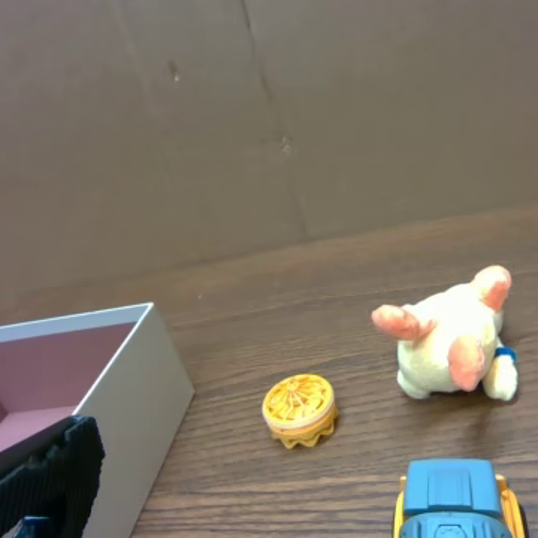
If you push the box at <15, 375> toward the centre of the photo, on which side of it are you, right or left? Left.
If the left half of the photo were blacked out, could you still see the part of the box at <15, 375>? No.
